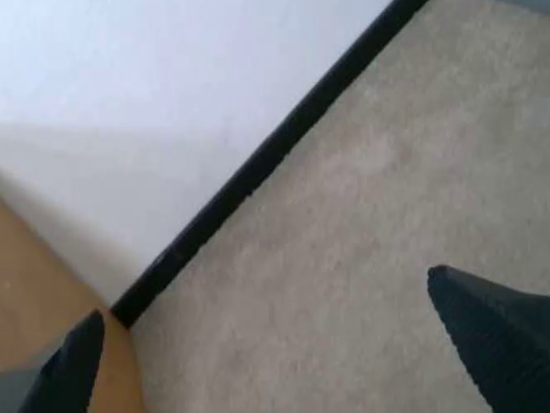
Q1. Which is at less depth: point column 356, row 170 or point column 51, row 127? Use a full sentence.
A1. From the camera's viewpoint, the closer of point column 356, row 170 and point column 51, row 127 is point column 51, row 127.

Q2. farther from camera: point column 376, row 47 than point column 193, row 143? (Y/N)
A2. Y

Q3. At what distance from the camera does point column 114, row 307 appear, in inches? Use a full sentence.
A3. The distance from the camera to point column 114, row 307 is 30.4 in.

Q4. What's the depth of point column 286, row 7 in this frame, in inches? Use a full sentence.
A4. In this image, the depth of point column 286, row 7 is roughly 28.8 in.

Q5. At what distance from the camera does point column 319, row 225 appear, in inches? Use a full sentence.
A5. The z-distance from the camera to point column 319, row 225 is 28.2 in.

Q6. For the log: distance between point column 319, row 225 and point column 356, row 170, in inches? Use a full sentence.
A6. In the real scene, point column 319, row 225 and point column 356, row 170 are separated by 4.0 in, point to point.

